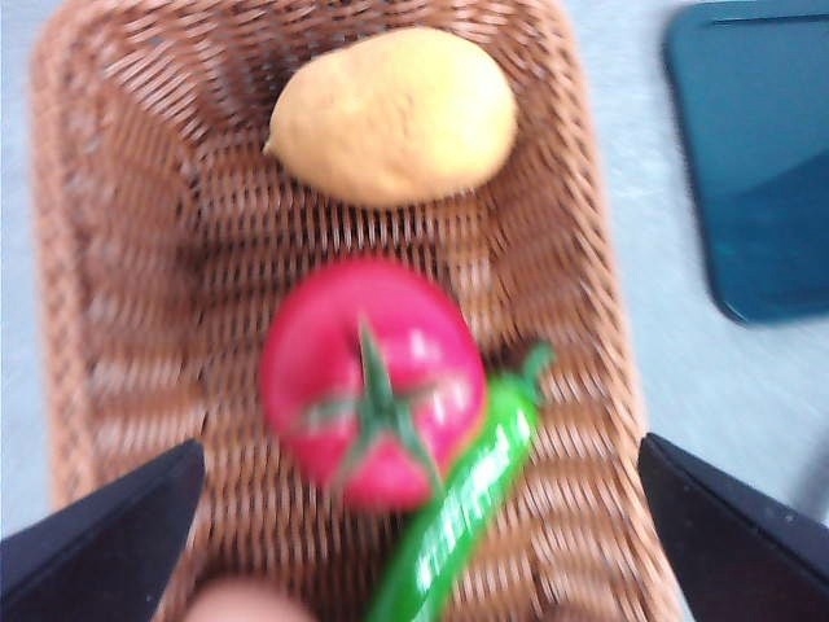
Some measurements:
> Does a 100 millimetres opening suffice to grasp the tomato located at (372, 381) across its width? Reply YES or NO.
YES
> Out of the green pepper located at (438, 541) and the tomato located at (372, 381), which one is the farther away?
green pepper
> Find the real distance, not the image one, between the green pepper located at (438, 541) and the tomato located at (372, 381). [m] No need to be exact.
0.08
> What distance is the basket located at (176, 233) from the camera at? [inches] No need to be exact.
10
